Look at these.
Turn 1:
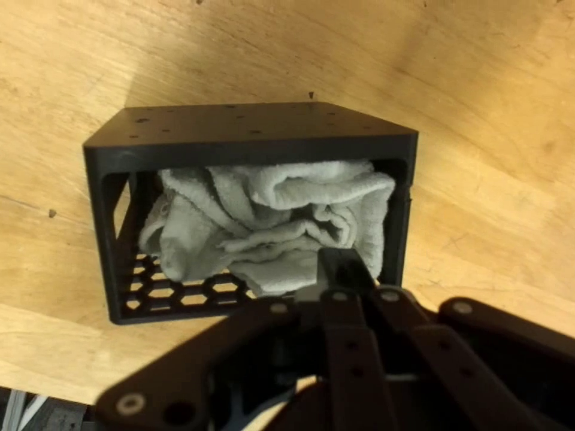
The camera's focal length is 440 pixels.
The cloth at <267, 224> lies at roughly 0.21 m from the camera.
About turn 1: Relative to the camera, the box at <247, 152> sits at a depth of 0.17 m.
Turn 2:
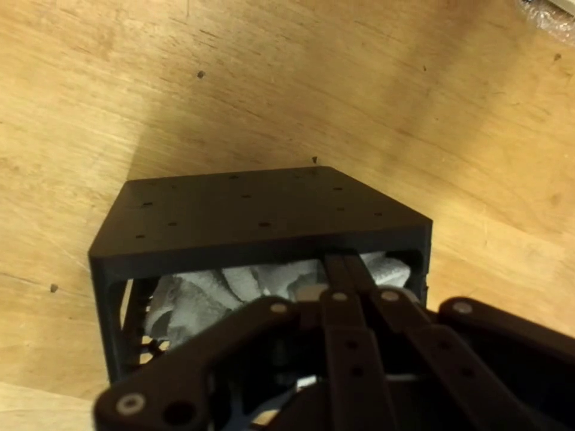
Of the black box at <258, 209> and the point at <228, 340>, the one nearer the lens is the point at <228, 340>.
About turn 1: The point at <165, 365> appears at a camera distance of 0.09 m.
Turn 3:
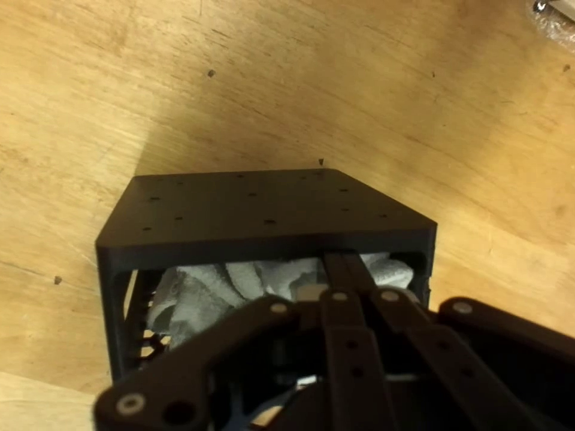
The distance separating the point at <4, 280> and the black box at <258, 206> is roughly 0.19 m.
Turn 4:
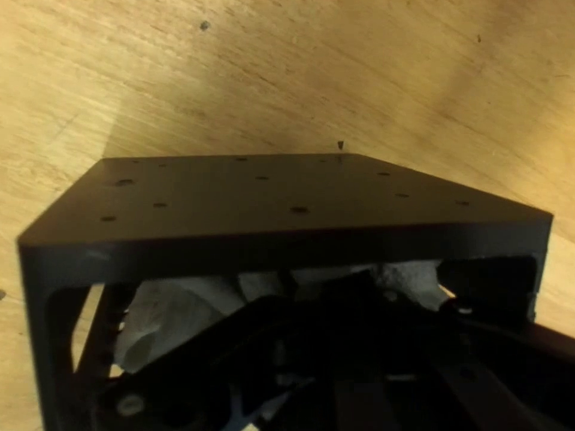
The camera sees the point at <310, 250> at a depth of 0.10 m.
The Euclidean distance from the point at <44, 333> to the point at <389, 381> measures 0.08 m.
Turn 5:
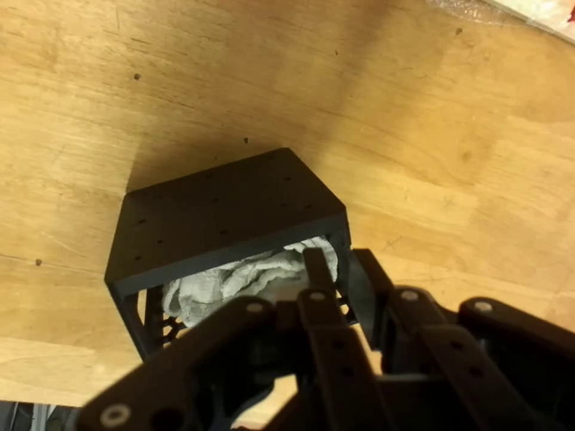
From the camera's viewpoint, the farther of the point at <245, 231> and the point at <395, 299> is the point at <245, 231>.
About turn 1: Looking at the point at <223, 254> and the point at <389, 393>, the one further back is the point at <223, 254>.
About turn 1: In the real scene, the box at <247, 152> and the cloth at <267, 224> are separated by 0.05 m, point to point.
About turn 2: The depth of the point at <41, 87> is 0.25 m.
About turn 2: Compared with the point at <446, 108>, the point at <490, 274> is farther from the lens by 0.05 m.
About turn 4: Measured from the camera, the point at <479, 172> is 0.27 m away.
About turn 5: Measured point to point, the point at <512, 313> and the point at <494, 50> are 0.31 m apart.
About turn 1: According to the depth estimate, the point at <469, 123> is 0.34 m from the camera.
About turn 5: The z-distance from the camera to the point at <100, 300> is 0.37 m.
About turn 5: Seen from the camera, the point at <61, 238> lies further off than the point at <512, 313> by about 0.22 m.
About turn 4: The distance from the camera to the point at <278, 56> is 0.22 m.
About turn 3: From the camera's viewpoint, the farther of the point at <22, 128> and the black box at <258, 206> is the point at <22, 128>.
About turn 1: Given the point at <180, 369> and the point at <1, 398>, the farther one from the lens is the point at <1, 398>.
